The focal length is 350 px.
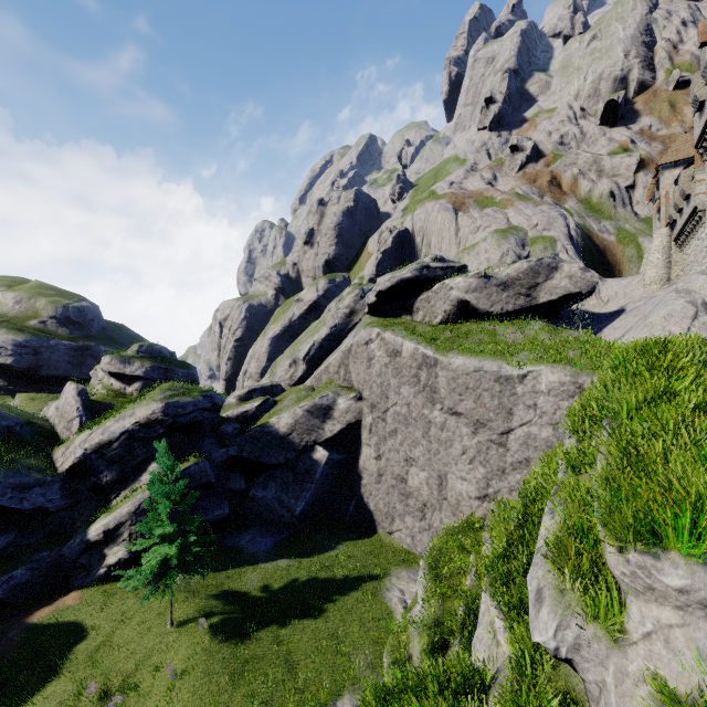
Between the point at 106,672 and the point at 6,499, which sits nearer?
the point at 106,672

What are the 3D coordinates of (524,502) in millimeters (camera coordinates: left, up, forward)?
(-7072, -6157, 14648)

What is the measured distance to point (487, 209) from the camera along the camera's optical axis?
5306 cm

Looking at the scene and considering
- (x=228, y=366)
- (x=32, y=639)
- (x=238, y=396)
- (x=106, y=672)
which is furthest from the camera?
(x=228, y=366)

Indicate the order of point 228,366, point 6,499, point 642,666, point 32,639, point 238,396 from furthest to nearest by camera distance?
point 228,366
point 238,396
point 6,499
point 32,639
point 642,666

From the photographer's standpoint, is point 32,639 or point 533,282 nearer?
point 32,639

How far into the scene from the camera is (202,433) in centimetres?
2811

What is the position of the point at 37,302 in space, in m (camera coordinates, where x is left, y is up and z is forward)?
(44.12, 7.16, 49.28)

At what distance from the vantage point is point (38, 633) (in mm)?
21312

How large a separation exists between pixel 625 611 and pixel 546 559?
55.4 inches

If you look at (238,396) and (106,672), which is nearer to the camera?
(106,672)

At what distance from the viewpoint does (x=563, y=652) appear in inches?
249

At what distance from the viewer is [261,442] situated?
31547 millimetres

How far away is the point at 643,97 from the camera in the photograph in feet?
215

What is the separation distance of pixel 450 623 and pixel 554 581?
11.5 metres

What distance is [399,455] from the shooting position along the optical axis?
28766mm

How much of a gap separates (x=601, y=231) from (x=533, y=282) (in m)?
29.4

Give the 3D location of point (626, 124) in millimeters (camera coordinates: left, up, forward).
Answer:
(-49113, 41176, 63500)

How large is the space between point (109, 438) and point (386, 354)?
70.7 ft

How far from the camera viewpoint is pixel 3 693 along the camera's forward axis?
18.6 m

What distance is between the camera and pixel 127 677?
18.2m

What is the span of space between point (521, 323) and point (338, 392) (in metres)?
16.5

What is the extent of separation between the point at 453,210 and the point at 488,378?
40877 millimetres
